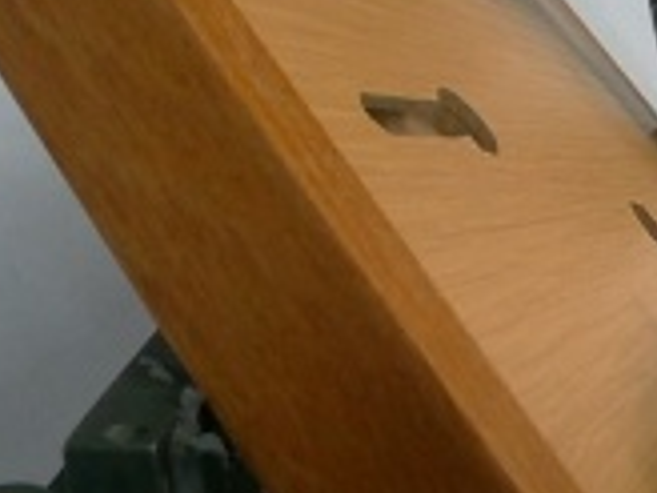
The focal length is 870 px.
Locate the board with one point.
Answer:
(442, 218)

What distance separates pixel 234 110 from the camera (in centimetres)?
6.3

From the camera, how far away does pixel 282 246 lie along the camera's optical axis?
62 millimetres

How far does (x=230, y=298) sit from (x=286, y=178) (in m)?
0.010

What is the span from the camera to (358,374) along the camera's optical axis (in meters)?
0.060

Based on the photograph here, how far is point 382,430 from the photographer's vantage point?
0.060m

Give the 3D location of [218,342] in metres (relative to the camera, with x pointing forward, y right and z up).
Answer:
(0.066, -0.008, -0.007)

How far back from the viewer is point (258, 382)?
65mm

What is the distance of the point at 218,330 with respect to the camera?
66 millimetres

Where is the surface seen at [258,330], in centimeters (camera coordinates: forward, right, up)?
(6.4, -0.5, -0.6)

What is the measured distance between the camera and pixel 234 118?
63mm

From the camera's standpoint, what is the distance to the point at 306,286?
0.203 feet
